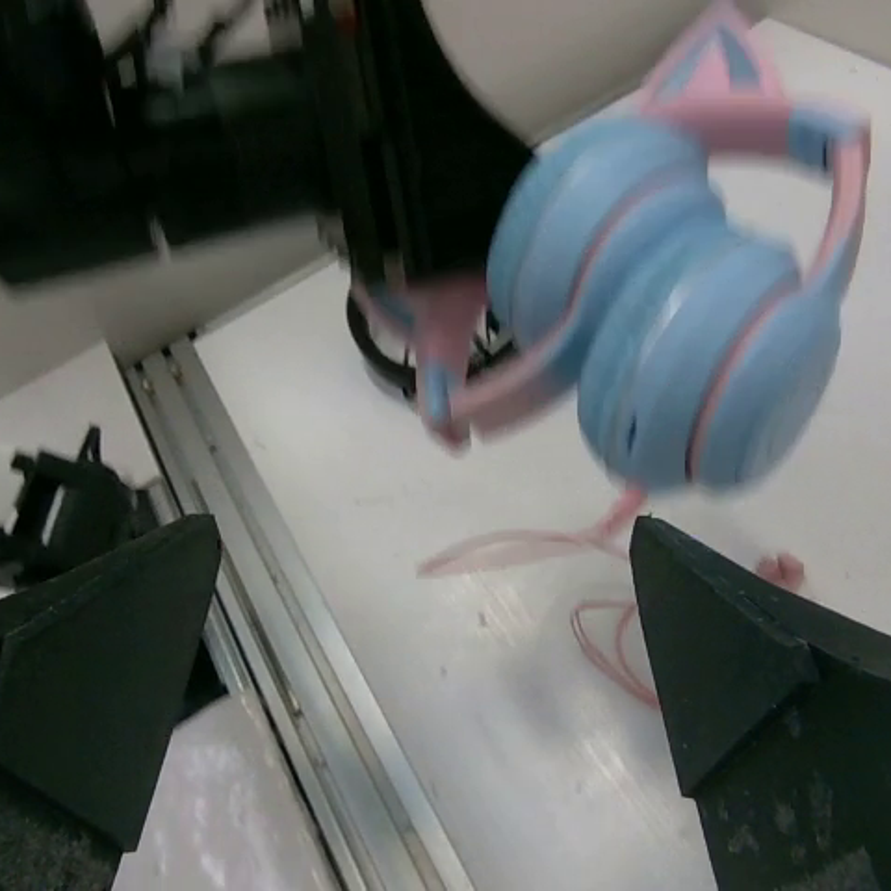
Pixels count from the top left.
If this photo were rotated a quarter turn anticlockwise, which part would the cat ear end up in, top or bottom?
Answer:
top
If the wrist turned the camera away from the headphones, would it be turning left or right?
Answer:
left
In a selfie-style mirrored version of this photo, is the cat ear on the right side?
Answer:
no
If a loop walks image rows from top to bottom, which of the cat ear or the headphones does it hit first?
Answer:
the cat ear
